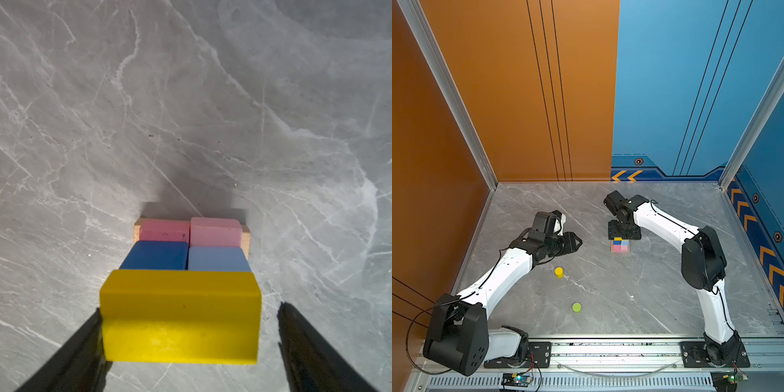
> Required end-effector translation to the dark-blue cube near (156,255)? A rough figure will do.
1 inch to the left, 0 inches up and 1 inch forward, relative to the hand.
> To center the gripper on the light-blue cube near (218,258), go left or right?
Right, that's it.
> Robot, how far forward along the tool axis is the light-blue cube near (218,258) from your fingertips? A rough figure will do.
Still 1 inch.
